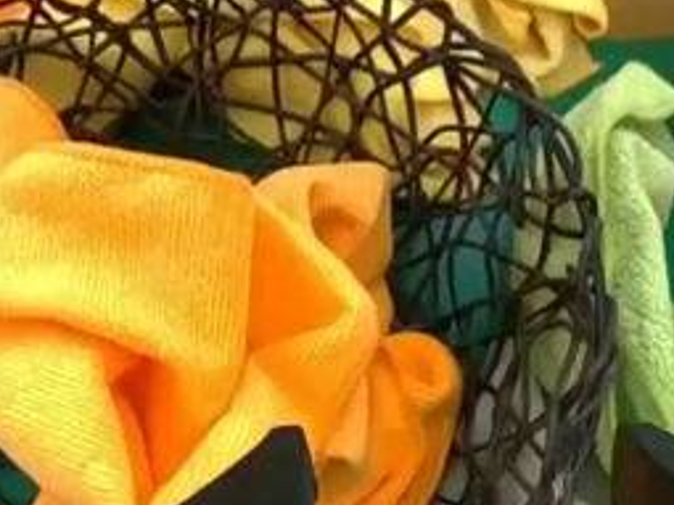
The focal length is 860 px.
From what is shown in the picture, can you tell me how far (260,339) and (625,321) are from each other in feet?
0.402

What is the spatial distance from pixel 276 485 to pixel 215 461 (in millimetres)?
170

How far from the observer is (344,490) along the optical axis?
305 millimetres

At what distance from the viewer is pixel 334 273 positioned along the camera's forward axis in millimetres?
278

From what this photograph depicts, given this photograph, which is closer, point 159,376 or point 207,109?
point 159,376

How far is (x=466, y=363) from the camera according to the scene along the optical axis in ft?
1.150

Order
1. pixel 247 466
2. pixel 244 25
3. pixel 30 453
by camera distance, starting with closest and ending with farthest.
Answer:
pixel 247 466, pixel 30 453, pixel 244 25

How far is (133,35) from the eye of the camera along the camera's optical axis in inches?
15.11

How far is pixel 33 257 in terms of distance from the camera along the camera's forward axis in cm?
24.8

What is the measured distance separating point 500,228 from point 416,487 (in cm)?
11.1

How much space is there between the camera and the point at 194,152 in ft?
1.357

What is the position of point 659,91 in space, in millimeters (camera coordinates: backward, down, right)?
(-375, -70, 141)

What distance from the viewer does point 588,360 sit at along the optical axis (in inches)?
10.71

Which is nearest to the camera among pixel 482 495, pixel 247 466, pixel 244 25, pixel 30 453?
pixel 247 466

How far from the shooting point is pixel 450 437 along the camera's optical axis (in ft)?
1.091

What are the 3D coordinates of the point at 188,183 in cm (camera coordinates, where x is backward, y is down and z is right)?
(-25.5, -2.0, -4.3)

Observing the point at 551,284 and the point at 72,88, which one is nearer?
the point at 551,284

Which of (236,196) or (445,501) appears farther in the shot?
(445,501)

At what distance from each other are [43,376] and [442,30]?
19.9 cm

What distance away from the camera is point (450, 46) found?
33.4cm

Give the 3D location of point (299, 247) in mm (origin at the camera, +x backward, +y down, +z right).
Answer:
(-280, -1, -12)

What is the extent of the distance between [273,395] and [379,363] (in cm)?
5.5

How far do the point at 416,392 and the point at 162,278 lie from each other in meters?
0.113
